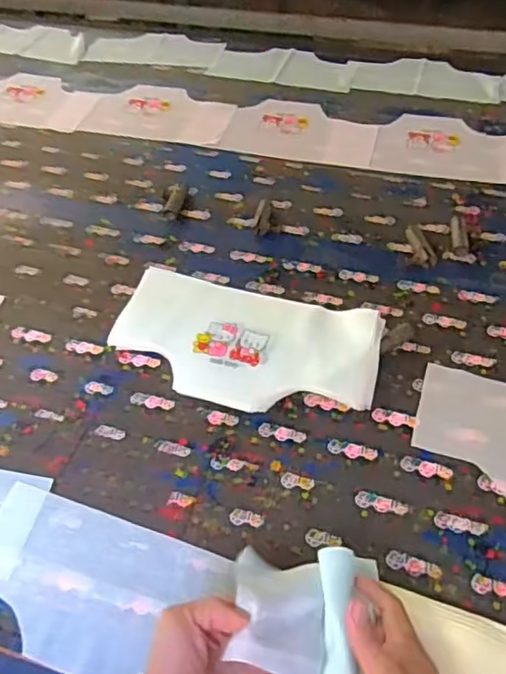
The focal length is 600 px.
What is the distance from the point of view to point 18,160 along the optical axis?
1.02 metres

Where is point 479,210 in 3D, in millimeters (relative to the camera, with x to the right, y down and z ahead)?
(329, -184, 868)

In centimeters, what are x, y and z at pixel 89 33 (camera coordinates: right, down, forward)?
(-36.2, -67.3, 130.9)

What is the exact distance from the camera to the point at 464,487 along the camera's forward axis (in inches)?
24.00

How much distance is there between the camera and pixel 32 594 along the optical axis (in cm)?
56.3

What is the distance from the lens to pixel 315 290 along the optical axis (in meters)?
0.79

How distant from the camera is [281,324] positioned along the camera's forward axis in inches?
28.31

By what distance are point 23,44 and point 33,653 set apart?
123.5 centimetres

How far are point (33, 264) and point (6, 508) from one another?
35.9 centimetres

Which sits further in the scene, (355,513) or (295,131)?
(295,131)

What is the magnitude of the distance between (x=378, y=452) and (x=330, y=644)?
0.711ft

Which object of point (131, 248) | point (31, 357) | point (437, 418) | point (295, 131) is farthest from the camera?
point (295, 131)

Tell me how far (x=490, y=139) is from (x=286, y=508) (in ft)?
2.31

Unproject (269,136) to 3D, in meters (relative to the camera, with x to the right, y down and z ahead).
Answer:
(0.028, -0.341, 1.009)

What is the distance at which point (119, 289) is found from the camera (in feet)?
2.63

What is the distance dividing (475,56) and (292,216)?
2.064 feet

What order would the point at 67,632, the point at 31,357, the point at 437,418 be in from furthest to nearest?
the point at 31,357, the point at 437,418, the point at 67,632

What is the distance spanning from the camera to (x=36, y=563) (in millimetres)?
578

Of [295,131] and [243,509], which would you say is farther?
[295,131]

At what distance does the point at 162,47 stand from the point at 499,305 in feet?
2.97

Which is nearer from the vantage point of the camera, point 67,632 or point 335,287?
point 67,632

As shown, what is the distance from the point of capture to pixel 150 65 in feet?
3.96

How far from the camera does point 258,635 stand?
43.8 cm
